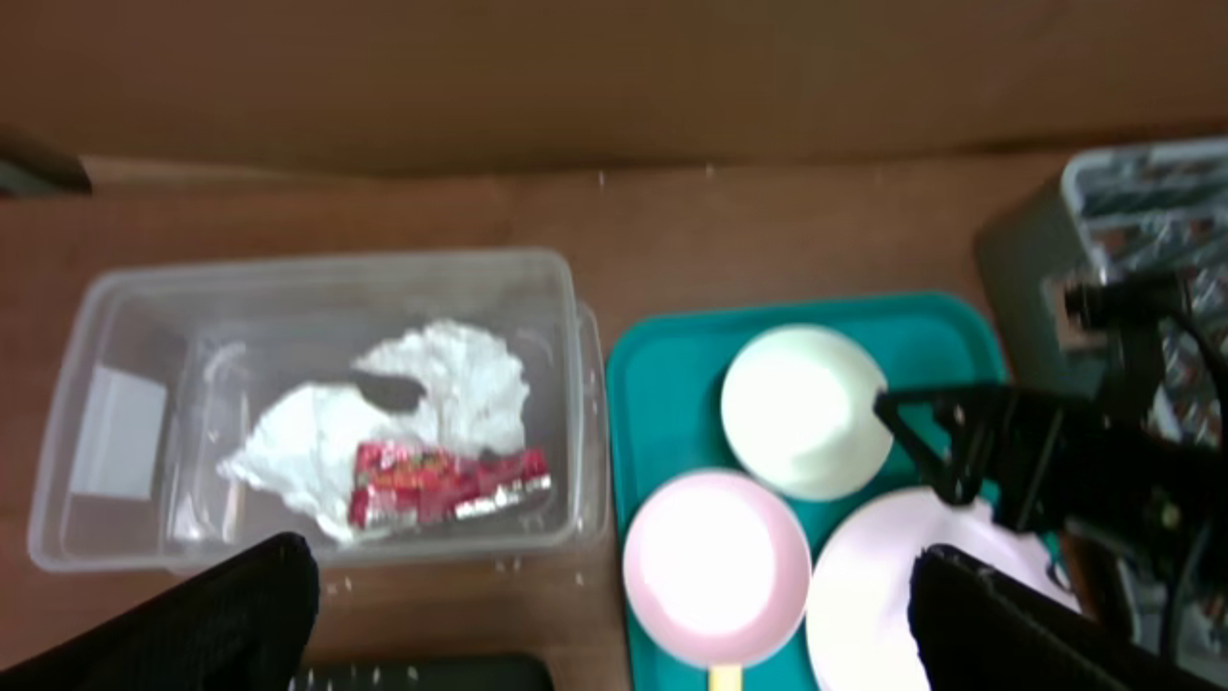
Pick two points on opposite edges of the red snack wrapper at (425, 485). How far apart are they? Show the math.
Physical span ~ 13.3 cm
Edge pixels: (355, 485), (549, 485)
Span in the image = 549 - 355 = 194 px
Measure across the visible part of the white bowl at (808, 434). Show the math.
Physical span ~ 12.3 cm
Edge pixels: (806, 325), (806, 498)
Span in the image = 498 - 325 = 173 px
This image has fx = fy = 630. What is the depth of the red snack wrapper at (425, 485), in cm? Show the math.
Depth = focal length * physical span / span in the image = 630 * 13.3 / 194 = 43.2 cm
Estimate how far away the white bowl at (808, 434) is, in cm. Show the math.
Depth = focal length * physical span / span in the image = 630 * 12.3 / 173 = 44.8 cm
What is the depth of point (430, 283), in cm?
42.9
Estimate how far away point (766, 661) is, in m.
0.424
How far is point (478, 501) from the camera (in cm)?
41.3
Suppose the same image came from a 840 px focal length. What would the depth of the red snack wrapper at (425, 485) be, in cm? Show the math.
Depth = focal length * physical span / span in the image = 840 * 13.3 / 194 = 57.6 cm
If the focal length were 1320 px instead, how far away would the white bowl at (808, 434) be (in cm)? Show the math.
Depth = focal length * physical span / span in the image = 1320 * 12.3 / 173 = 93.8 cm
